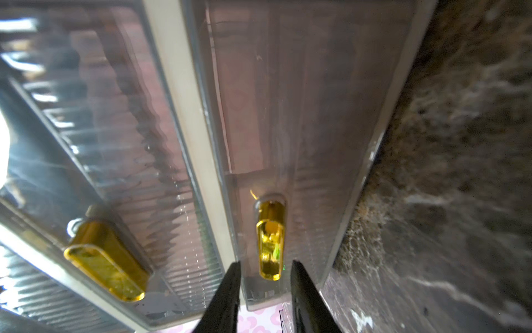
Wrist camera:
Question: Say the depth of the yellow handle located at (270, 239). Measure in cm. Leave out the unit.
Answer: 8.2

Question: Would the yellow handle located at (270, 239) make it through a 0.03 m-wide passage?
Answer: Yep.

